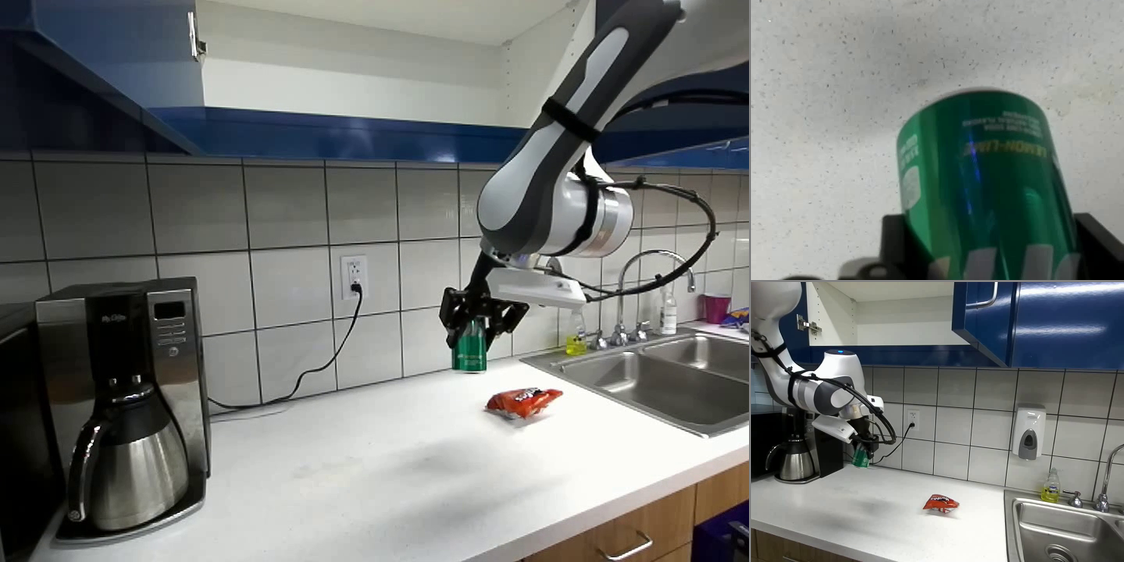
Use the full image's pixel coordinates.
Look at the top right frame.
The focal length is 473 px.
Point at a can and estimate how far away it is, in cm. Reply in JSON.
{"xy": [987, 167], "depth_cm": 14.0}
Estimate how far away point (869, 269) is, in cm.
12.3
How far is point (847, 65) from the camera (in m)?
0.382
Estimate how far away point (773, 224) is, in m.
0.489
